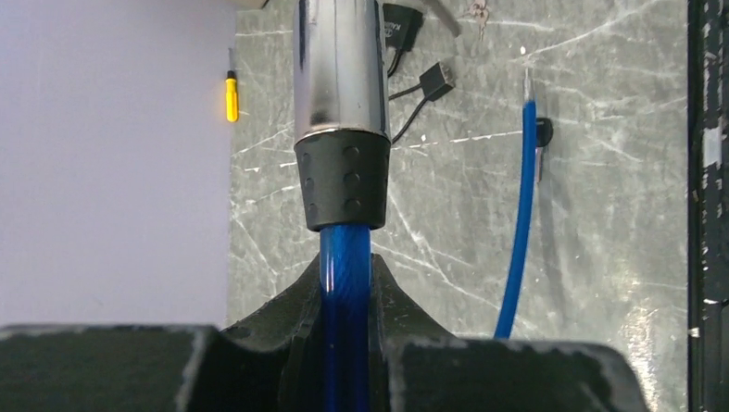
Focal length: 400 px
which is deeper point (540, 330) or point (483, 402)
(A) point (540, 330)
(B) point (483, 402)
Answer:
(A)
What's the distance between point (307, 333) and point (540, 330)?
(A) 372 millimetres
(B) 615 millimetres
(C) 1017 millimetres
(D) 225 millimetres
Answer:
(A)
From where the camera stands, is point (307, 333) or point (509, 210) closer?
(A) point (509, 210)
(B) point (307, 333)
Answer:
(B)
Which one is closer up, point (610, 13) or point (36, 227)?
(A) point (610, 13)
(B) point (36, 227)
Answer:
(A)
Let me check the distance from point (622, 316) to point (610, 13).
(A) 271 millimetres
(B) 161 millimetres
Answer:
(A)
